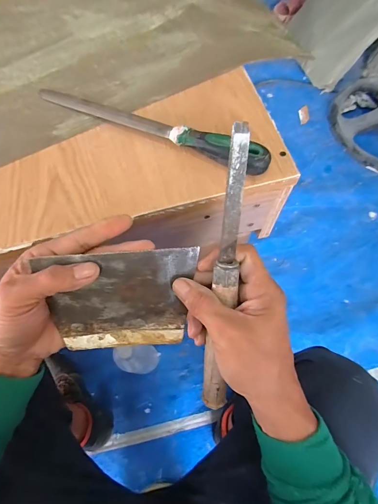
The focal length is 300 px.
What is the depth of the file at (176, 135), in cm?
35.6
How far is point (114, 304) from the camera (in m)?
0.288
